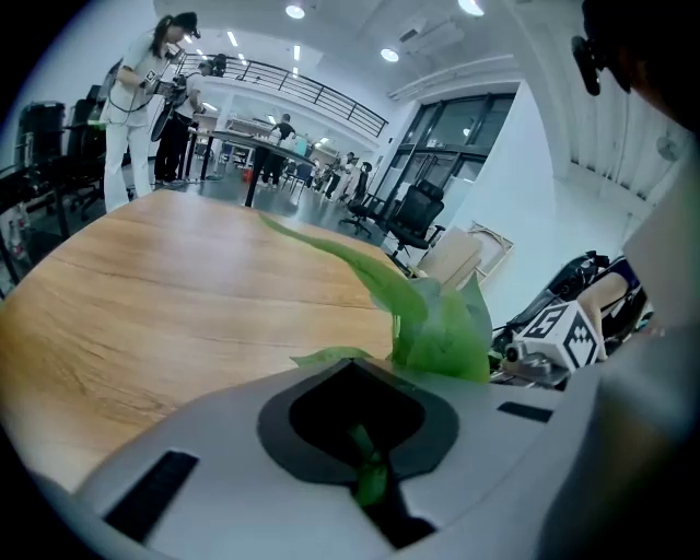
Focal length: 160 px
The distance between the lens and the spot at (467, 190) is 2.64 m.
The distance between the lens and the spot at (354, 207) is 2.75 m.
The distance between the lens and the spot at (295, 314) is 0.27 m.
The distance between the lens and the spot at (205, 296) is 0.21 m.
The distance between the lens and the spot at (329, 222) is 2.89 m.
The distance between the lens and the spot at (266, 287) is 0.29 m.
